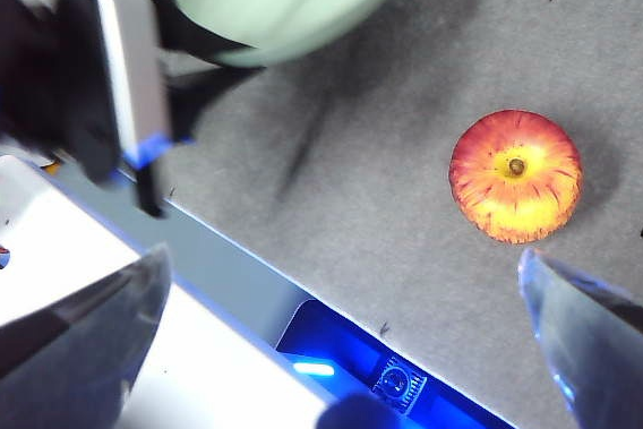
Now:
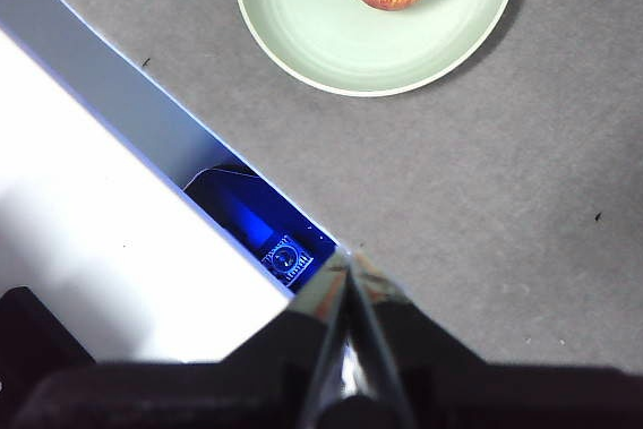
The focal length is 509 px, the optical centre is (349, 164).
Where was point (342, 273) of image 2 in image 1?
on the gripper
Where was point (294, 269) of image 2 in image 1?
[408, 394]
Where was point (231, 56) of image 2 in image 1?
[239, 166]
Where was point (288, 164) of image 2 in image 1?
[301, 254]
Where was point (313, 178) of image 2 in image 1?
[326, 262]
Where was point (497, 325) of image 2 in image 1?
hidden
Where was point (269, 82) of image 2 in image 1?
[275, 179]
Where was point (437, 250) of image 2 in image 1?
[468, 312]
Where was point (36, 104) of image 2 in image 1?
[91, 253]
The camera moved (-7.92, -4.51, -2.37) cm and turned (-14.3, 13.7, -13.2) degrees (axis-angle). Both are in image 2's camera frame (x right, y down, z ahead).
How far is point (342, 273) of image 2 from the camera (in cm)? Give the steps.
In image 1: it moves with the camera, so can't triangulate
Estimated depth ≈ 11.4 cm
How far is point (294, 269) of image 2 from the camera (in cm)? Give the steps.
In image 1: (408, 394)
Lens distortion: small
Without the rotation = (408, 394) rotated by (14.3, -13.7, 13.2) degrees = (250, 249)
Disparity in x = 250 - 294 = -44 px
Pixels from centre = 250 - 349 = -99 px
Depth = (focal length * move right - pixels from centre * move ahead) / disparity = (509 * (-7.92) - (-99) * (-2.37)) / (-44) = (-4031.28 - 234.63) / (-44) = -4265.91 / (-44) = 97.0 cm
